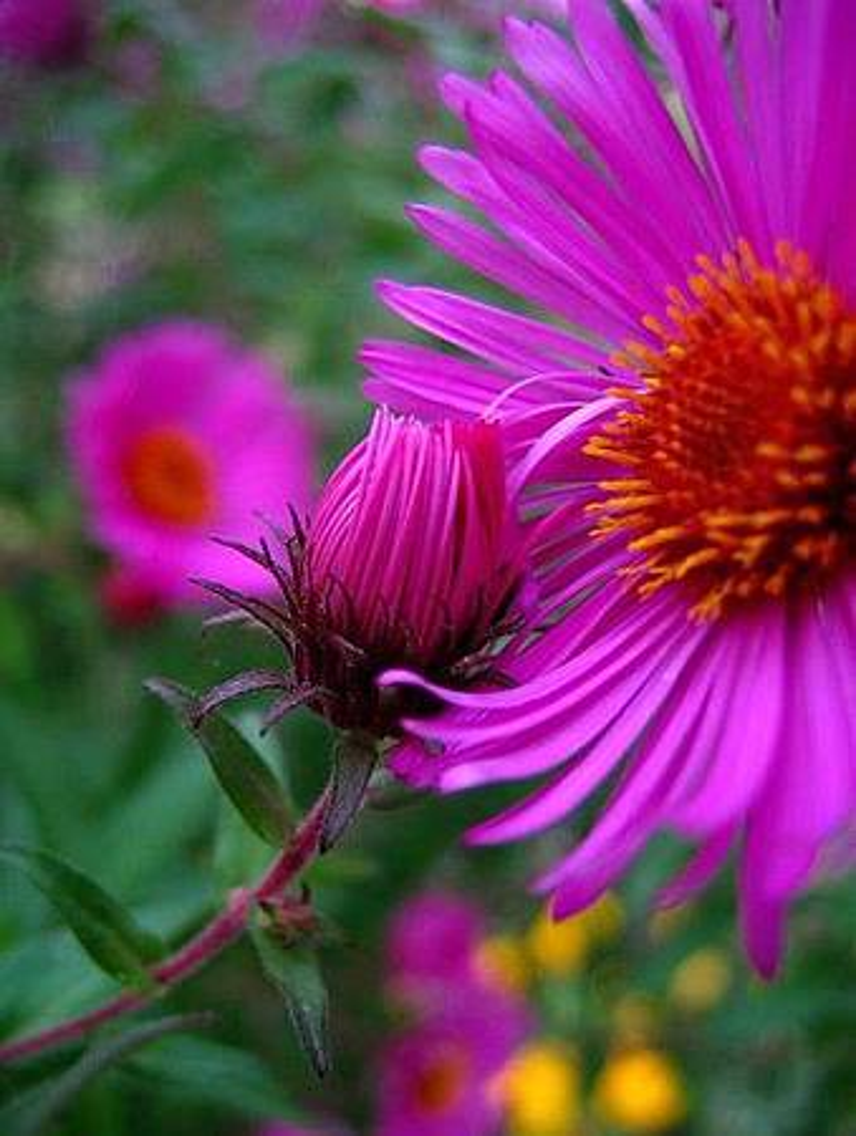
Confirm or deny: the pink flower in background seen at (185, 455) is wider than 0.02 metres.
yes
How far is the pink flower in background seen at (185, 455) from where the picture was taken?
0.363 metres
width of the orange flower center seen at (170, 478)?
0.014 metres
